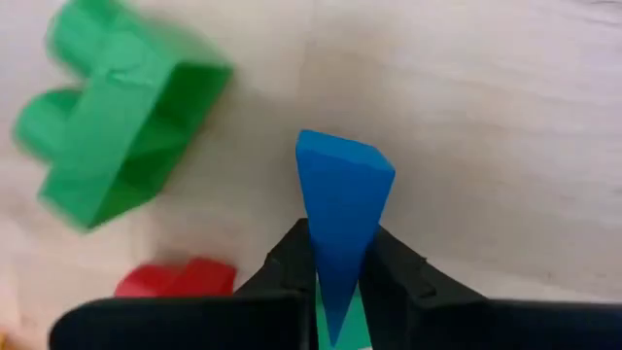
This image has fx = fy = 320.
Of point (73, 86) and point (131, 101), which one is farther from the camera?
Answer:
Point (73, 86).
What is the depth separation between point (109, 65) and point (228, 202), the farther of the two?
Answer:
4.6 cm.
Is distance camera to point (183, 36) smaller than 7 cm? (Y/N)
Answer:
N.
From this vantage point, how far off is the thin blue wedge block @ (339, 210)?
Answer:
8.1 cm.
